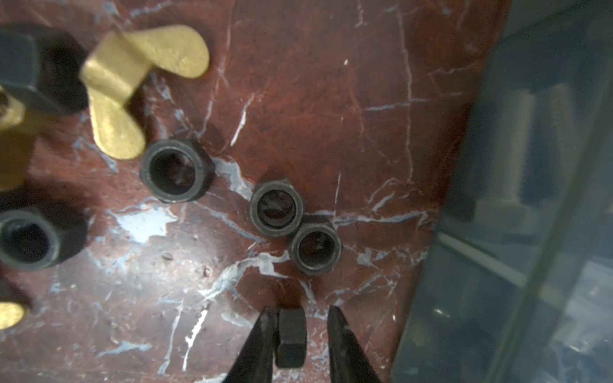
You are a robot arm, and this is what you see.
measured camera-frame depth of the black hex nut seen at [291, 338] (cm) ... 8.2
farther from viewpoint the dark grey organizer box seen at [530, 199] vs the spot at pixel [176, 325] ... spot at pixel [176, 325]
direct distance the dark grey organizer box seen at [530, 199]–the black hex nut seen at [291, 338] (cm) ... 9.1
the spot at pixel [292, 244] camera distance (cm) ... 8.5
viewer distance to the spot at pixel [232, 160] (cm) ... 8.7
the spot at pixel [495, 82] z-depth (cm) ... 8.5
